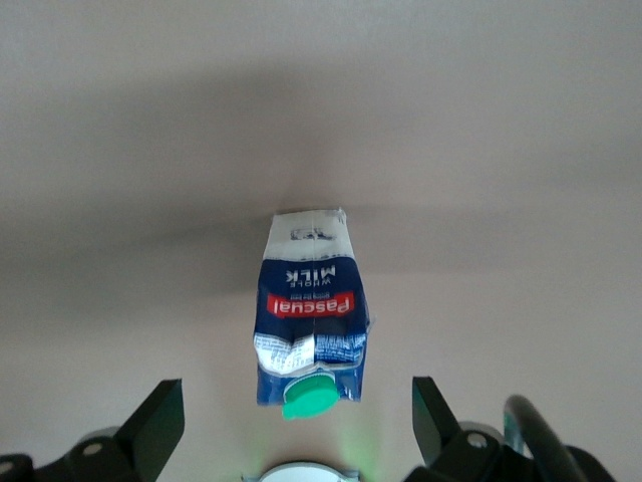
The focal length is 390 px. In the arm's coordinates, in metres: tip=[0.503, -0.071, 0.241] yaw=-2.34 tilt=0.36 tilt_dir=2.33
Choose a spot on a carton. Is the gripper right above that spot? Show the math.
Carton: at (312, 312)
Going straight down, the gripper lands at: (312, 188)
Offset right in the image ≈ 0.004 m
Offset up in the image ≈ -0.018 m
Image right, in the arm's axes = (cos(yaw), sin(yaw)) = (cos(-2.34), sin(-2.34)) = (-0.696, -0.718)
Image up, in the arm's axes = (-sin(yaw), cos(yaw)) = (0.718, -0.696)
Move = offset right × image right + offset up × image up = 0.004 × (-0.696, -0.718) + (-0.018) × (0.718, -0.696) = (-0.016, 0.010) m
Target = tip + move = (0.503, -0.071) + (-0.016, 0.010) = (0.487, -0.061) m
Distance to move = √((-0.016)² + 0.010²) = 0.019 m
Lined up (within 0.02 m)? 0.019 < 0.02, so yes
